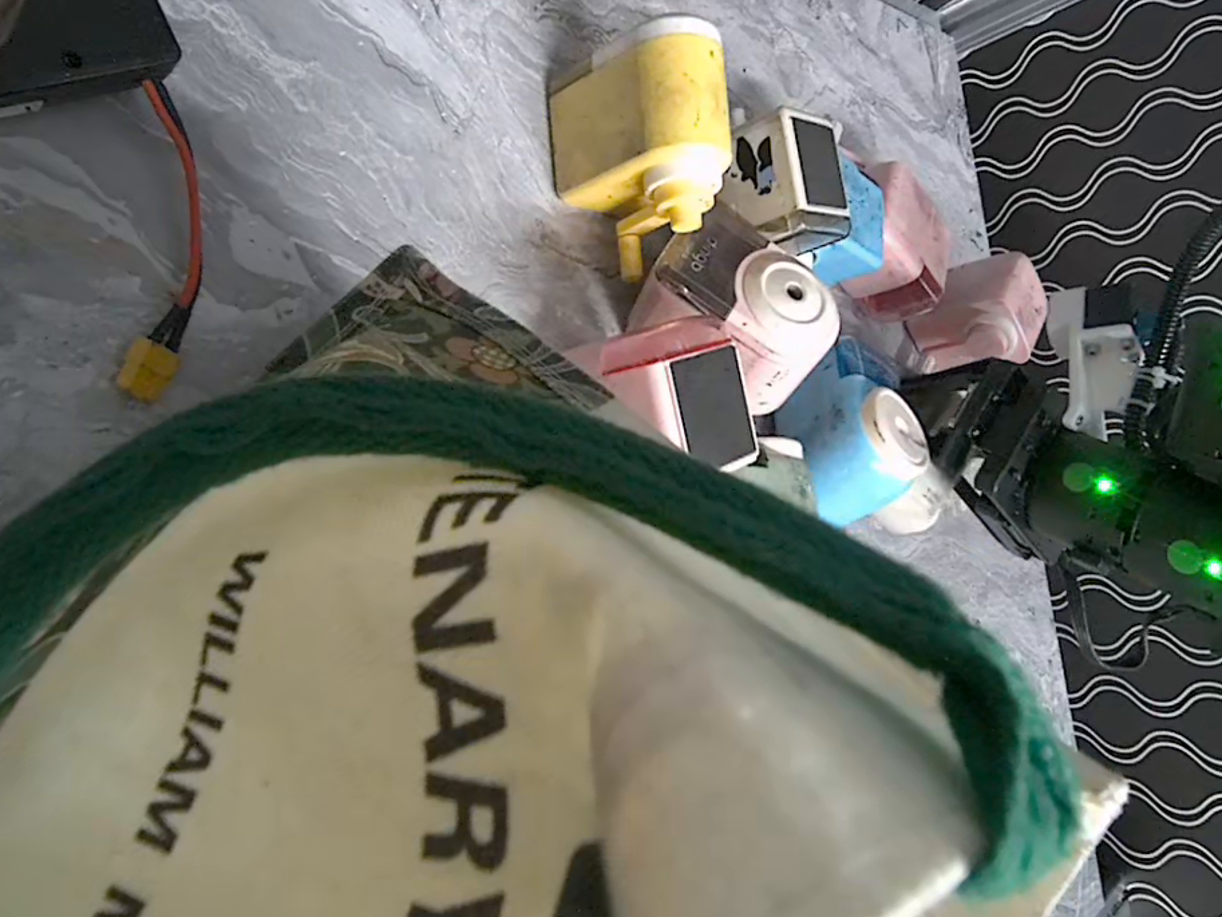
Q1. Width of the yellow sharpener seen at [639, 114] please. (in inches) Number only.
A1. 3.5

